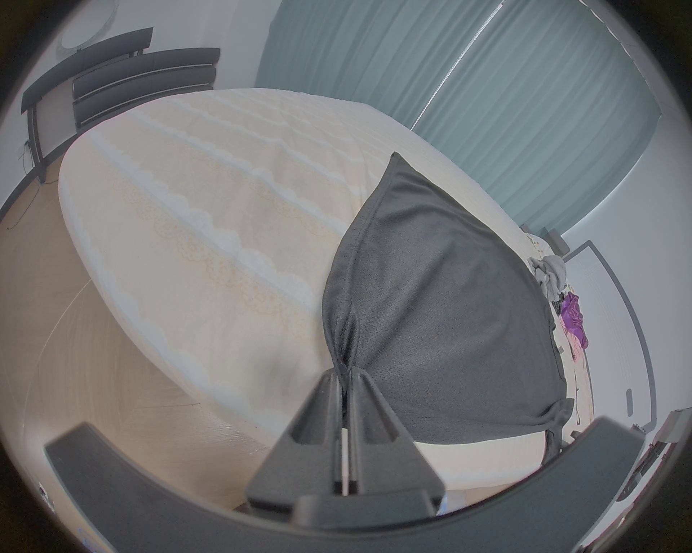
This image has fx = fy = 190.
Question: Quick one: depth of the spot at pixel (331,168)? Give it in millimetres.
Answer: 220 mm.

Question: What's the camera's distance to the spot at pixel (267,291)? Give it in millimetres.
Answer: 111 mm.

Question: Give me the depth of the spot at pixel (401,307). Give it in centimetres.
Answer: 14.8 cm.

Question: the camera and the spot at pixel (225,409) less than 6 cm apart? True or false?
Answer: False.

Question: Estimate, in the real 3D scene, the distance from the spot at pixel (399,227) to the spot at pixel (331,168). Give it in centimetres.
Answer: 11.6 cm.

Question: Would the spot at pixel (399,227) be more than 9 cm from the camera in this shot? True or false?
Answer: True.

